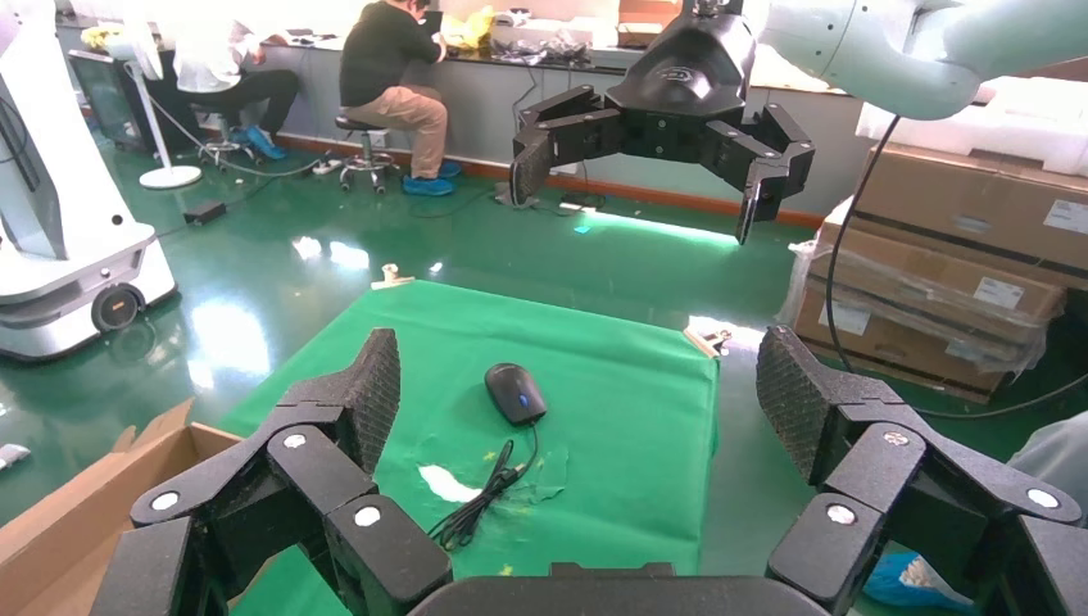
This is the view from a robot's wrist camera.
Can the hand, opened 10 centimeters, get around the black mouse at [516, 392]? Yes.
